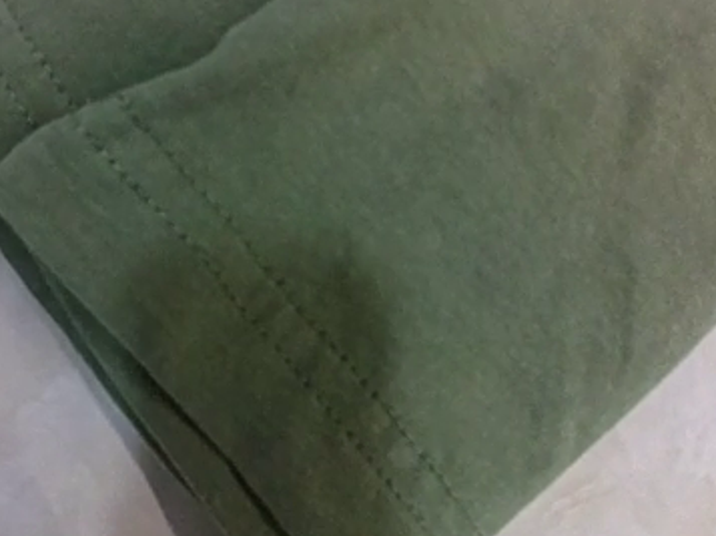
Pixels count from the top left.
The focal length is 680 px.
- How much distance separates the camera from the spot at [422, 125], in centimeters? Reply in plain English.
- The distance between the lens and the spot at [422, 125] is 10.3 centimeters.
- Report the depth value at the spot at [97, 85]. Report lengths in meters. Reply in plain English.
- The z-distance from the camera to the spot at [97, 85] is 0.094 meters.
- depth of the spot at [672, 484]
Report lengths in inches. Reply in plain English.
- From the viewpoint of this photo, the spot at [672, 484] is 4.7 inches away.
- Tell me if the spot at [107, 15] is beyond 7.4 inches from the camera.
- no
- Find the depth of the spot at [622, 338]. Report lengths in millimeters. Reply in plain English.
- The spot at [622, 338] appears at a camera distance of 111 millimeters.
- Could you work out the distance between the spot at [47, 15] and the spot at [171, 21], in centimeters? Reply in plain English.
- The distance from the spot at [47, 15] to the spot at [171, 21] is 2.0 centimeters.
